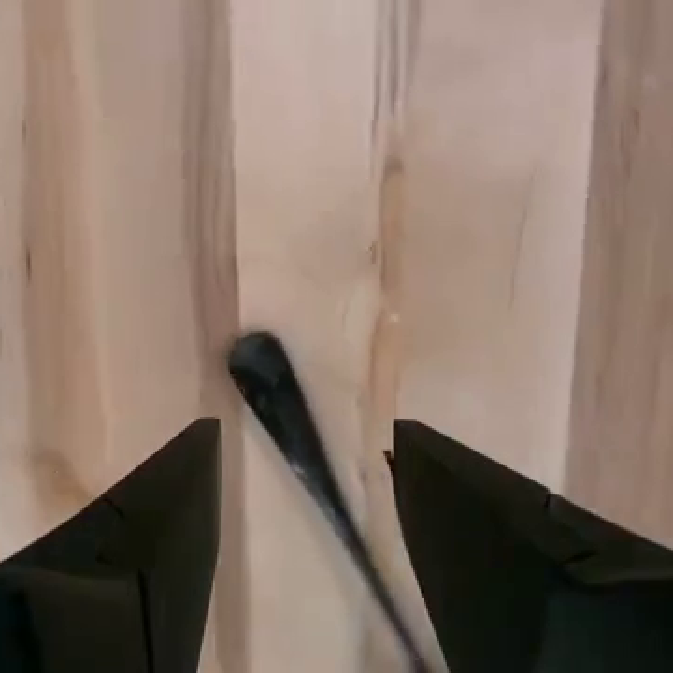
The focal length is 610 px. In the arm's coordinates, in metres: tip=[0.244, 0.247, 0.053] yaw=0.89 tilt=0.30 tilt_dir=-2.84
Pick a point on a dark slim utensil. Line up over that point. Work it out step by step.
Dark slim utensil: pixel (264, 374)
Spot straight below the gripper: (352, 362)
Error right in the picture ≈ -0.024 m
Error up in the picture ≈ -0.004 m
Picture right, in the arm's axes = (cos(yaw), sin(yaw)) = (cos(0.89), sin(0.89)) = (0.629, 0.777)
Picture up, in the arm's axes = (-sin(yaw), cos(yaw)) = (-0.777, 0.629)
Move = error right × picture right + error up × picture up = -0.024 × (0.629, 0.777) + (-0.004) × (-0.777, 0.629) = (-0.012, -0.021) m
Goal = tip + move = (0.244, 0.247) + (-0.012, -0.021) = (0.232, 0.226) m
Distance to move = √((-0.012)² + (-0.021)²) = 0.024 m
Lined up to begin with (within 0.02 m)? 0.024 ≥ 0.02, so no
